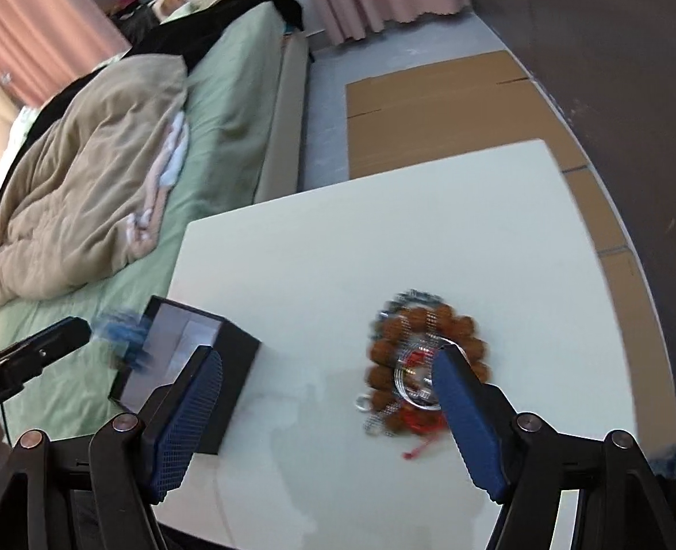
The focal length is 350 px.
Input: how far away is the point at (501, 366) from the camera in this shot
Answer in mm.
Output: Depth: 229 mm.
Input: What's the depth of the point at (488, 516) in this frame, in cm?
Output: I'd say 17.9 cm.
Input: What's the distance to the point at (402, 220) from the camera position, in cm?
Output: I'd say 32.1 cm.
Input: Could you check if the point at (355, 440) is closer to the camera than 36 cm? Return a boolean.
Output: true
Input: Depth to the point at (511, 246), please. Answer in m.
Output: Its depth is about 0.267 m.
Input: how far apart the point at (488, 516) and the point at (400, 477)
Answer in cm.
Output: I get 7.0 cm.
